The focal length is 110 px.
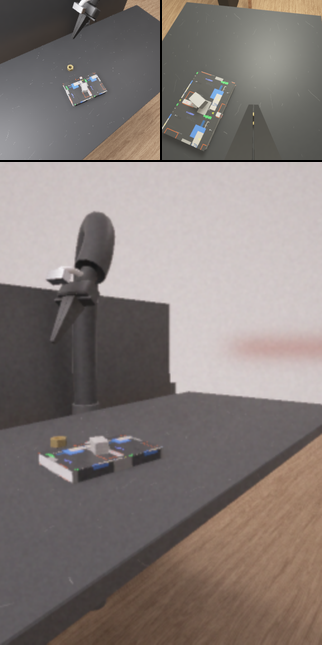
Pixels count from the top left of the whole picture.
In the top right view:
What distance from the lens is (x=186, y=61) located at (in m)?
0.436

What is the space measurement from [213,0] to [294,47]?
1.888 m

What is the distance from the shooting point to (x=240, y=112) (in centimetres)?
34.2

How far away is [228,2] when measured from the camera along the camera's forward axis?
1.338m

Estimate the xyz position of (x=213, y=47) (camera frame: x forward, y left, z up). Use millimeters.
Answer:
(453, 110, 129)

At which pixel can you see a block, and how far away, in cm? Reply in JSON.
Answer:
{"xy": [198, 100], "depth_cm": 32.2}

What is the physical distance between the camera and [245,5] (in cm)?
169.8

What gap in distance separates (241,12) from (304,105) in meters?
0.480

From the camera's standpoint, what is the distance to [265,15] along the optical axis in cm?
50.5

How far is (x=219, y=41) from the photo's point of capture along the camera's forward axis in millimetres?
462

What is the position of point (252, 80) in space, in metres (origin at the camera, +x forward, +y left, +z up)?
(0.380, -0.037, -0.002)

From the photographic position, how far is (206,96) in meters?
0.349

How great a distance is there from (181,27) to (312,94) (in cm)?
58.6

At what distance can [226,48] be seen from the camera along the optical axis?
1.465ft

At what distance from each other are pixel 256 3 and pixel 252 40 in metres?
1.622

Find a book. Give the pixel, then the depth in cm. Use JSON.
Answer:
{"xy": [196, 119], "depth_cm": 32.5}
